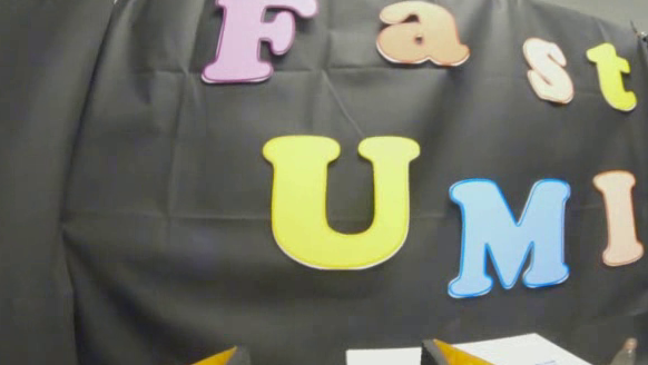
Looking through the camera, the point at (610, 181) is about 78.5 cm away.
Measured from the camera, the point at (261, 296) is 70.7 cm away.
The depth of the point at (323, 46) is 88.0 cm.
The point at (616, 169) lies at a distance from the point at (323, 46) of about 94.7 cm.
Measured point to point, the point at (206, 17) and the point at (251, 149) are 50.0 cm apart.
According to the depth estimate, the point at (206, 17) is 89.1 cm from the camera.
